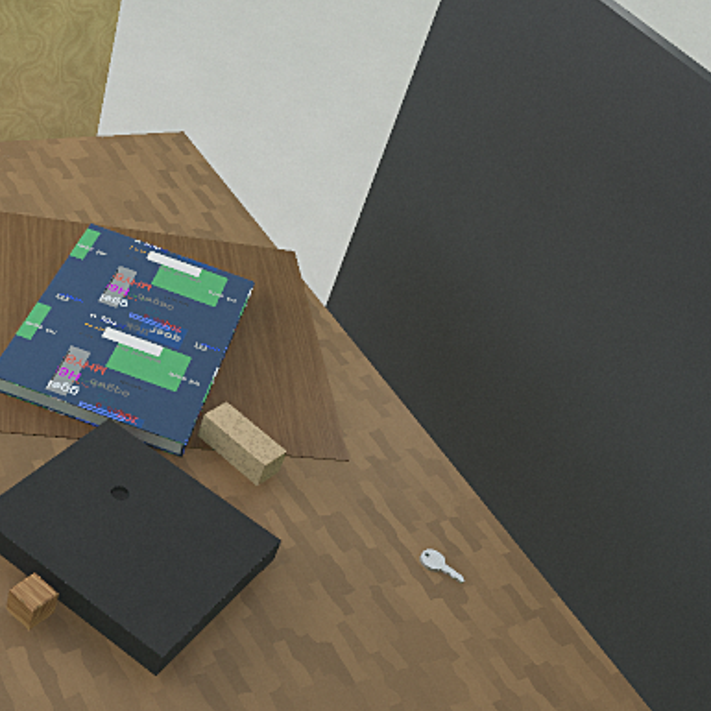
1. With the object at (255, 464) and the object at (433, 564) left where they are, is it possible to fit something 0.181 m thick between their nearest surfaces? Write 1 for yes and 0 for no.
0
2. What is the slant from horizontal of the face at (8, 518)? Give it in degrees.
0°
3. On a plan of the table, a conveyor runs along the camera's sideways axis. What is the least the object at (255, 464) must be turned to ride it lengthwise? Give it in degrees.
38°
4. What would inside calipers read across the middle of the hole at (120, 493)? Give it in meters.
0.013 m
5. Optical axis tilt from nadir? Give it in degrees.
53°
